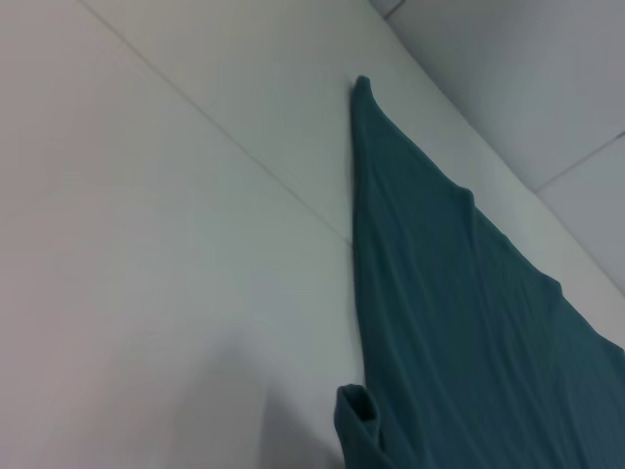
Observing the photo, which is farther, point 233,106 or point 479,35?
point 479,35

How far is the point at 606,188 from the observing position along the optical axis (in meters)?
1.019

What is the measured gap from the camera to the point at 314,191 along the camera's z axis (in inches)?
15.73

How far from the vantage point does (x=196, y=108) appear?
34.1cm

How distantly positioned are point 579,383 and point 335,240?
0.365 m

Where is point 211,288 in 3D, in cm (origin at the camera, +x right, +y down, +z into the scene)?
(-4.2, 2.2, 26.4)

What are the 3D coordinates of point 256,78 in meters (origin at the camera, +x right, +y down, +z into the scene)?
(-0.036, -0.116, 0.429)

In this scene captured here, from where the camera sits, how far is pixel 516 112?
942 millimetres

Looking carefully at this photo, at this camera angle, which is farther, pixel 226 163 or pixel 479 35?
pixel 479 35

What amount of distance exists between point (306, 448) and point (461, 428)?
0.144m

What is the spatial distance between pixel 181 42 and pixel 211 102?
0.154 feet

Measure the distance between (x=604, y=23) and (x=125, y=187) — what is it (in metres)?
0.831

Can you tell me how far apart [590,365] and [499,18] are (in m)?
0.496

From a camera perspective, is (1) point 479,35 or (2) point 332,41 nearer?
(2) point 332,41

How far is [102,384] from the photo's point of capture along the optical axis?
197mm

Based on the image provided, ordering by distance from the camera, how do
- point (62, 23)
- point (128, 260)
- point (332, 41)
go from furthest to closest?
point (332, 41), point (62, 23), point (128, 260)

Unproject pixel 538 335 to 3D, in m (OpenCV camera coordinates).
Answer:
(0.227, 0.095, 0.587)

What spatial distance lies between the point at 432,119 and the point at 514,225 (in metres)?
0.177

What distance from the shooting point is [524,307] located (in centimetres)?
60.5

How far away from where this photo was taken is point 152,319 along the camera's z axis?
0.229 metres

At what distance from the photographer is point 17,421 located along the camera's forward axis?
0.170m

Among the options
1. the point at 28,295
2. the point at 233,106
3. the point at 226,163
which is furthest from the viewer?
the point at 233,106

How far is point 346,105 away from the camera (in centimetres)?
55.3
